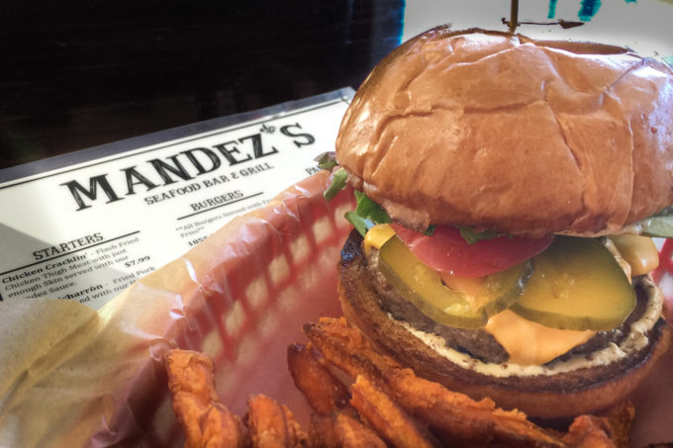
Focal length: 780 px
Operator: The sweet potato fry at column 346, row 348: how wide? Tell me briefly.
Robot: Maybe 1.3 cm.
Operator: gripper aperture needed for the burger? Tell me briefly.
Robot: The burger: about 12.0 cm.
